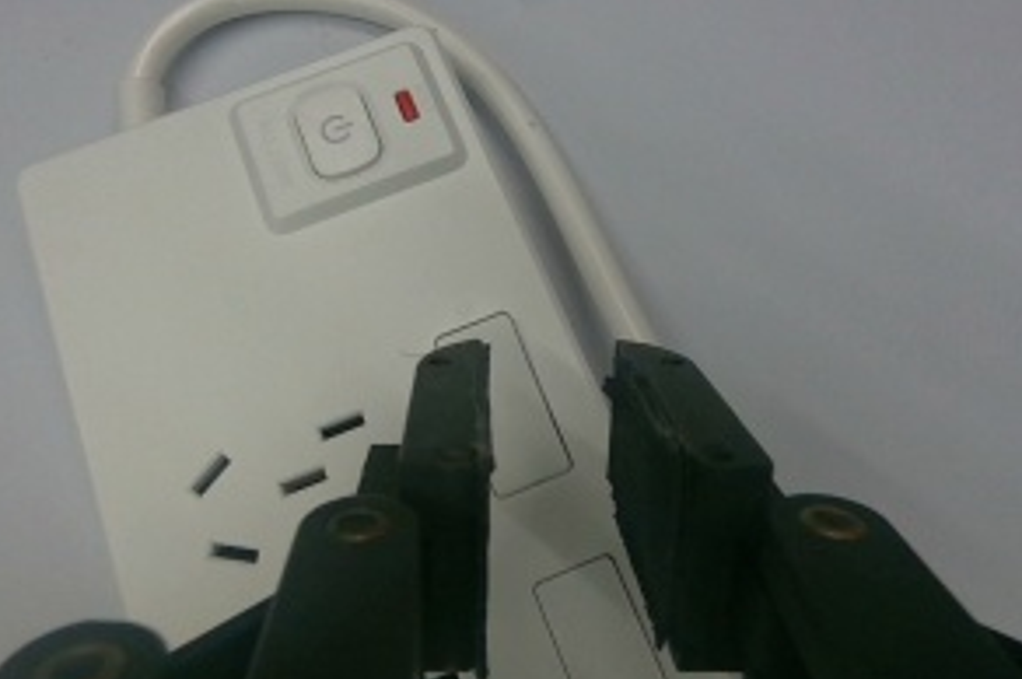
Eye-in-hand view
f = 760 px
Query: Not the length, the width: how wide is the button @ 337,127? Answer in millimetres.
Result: 13
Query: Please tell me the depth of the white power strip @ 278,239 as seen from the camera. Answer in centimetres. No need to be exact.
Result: 14
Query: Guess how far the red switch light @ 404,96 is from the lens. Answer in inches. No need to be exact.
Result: 6
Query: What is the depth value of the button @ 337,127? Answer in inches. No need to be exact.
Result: 6
